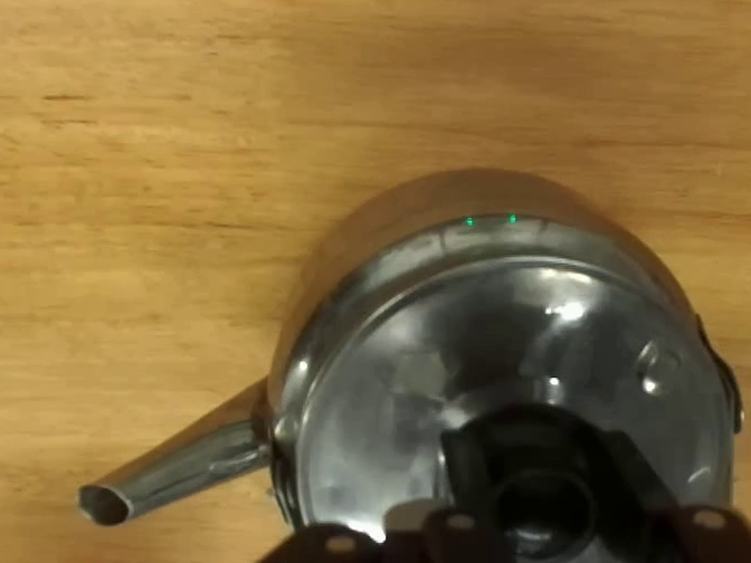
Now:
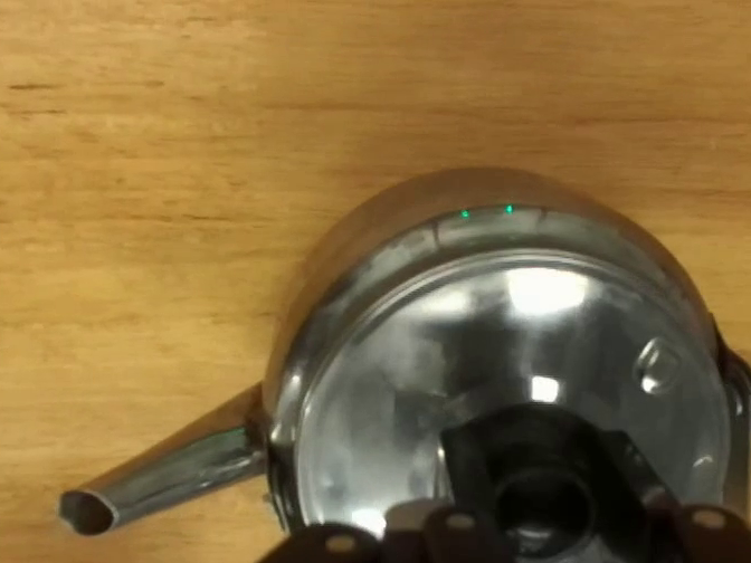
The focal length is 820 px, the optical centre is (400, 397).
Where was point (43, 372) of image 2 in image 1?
[69, 365]
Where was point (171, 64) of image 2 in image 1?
[198, 79]
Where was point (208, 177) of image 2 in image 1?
[231, 187]
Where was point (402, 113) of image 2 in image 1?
[419, 132]
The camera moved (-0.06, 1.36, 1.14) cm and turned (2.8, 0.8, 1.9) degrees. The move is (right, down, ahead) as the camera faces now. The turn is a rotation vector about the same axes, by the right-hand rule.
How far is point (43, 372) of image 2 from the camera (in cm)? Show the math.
In image 1: (69, 365)
Lens distortion: small
Corrected for the turn = (69, 365) rotated by (-2.8, -0.8, -1.9) degrees = (56, 416)
Parallax in y = 416 - 372 = 44 px
Pixels from centre = 416 - 397 = 19 px
Depth = (focal length * move down - pixels from centre * move ahead) / parallax = (820 * 1.36 - 19 * 1.14) / 44 = (1115.2 - 21.66) / 44 = 1093.54 / 44 = 24.9 cm
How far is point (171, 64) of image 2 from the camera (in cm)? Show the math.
In image 1: (198, 79)
Lens distortion: small
Corrected for the turn = (198, 79) rotated by (-2.8, -0.8, -1.9) degrees = (180, 130)
Parallax in y = 130 - 64 = 66 px
Pixels from centre = 130 - 397 = -267 px
Depth = (focal length * move down - pixels from centre * move ahead) / parallax = (820 * 1.36 - (-267) * 1.14) / 66 = (1115.2 - (-304.38)) / 66 = 1419.58 / 66 = 21.5 cm
